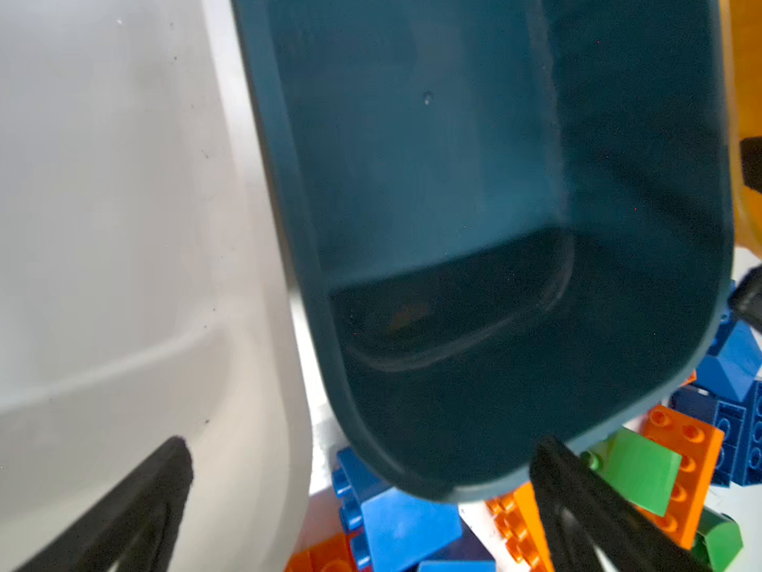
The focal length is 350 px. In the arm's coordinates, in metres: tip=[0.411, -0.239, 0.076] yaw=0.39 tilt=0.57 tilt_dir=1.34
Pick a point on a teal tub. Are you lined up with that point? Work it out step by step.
Teal tub: pixel (456, 162)
Where the gripper would land: (356, 454)
Gap right in the image: about 0.070 m
Gap up in the image: about 0.088 m
Image right, in the arm's axes = (cos(yaw), sin(yaw)) = (cos(0.39), sin(0.39)) = (0.925, 0.380)
Image up, in the arm's axes = (-sin(yaw), cos(yaw)) = (-0.380, 0.925)
Move = gap right * image right + gap up * image up = 0.070 * (0.925, 0.380) + 0.088 * (-0.380, 0.925) = (0.031, 0.108) m
Goal = tip + move = (0.411, -0.239) + (0.031, 0.108) = (0.442, -0.131) m
Distance to move = sqrt(0.031^2 + 0.108^2) = 0.112 m
Lined up (within 0.02 m)? 0.112 >= 0.02, so no
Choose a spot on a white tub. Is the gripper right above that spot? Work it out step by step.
White tub: pixel (77, 217)
Where the gripper would land: (356, 454)
Gap right in the image: about -0.077 m
Gap up in the image: about 0.062 m
Image right, in the arm's axes = (cos(yaw), sin(yaw)) = (cos(0.39), sin(0.39)) = (0.925, 0.380)
Image up, in the arm's axes = (-sin(yaw), cos(yaw)) = (-0.380, 0.925)
Move = gap right * image right + gap up * image up = -0.077 * (0.925, 0.380) + 0.062 * (-0.380, 0.925) = (-0.095, 0.028) m
Goal = tip + move = (0.411, -0.239) + (-0.095, 0.028) = (0.316, -0.211) m
Distance to move = sqrt((-0.095)^2 + 0.028^2) = 0.099 m
Lined up (within 0.02 m)? 0.099 >= 0.02, so no
